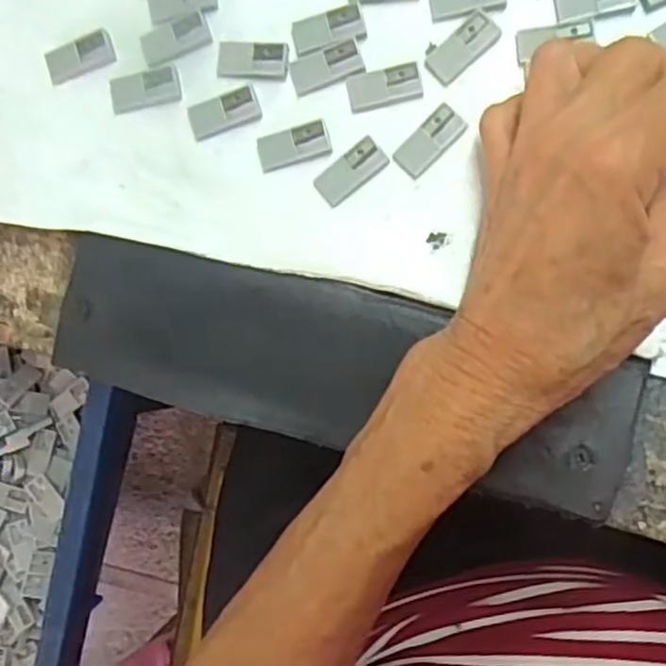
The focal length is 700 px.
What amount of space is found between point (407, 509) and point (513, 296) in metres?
0.07

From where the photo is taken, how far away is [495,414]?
0.20 m

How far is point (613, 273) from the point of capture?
189 millimetres

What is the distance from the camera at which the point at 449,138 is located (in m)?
0.26

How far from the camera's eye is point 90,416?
1.259 ft

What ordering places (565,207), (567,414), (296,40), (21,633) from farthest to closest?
1. (21,633)
2. (296,40)
3. (567,414)
4. (565,207)

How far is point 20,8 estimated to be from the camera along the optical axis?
0.949ft

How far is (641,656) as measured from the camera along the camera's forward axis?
26.3cm

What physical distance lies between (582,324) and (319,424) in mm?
103

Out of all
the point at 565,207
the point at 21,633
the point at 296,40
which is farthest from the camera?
the point at 21,633

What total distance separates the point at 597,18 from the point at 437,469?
0.584 feet

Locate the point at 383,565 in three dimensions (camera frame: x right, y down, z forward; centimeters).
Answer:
(1.5, 7.1, 21.1)

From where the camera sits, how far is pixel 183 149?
277 millimetres

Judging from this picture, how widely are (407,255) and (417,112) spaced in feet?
0.18

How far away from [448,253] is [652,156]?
8.8 centimetres

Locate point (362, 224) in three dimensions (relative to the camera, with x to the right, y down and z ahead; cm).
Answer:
(1.1, -4.1, 26.4)

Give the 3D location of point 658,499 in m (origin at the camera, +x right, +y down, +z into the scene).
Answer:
(0.116, 0.059, 0.247)

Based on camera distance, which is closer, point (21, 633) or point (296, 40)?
point (296, 40)

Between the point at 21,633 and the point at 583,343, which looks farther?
the point at 21,633

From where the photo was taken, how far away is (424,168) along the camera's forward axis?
26.2 cm

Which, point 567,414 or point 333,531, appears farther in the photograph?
point 567,414

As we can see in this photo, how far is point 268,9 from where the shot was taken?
0.28 metres

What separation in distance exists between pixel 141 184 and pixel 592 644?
0.25 meters
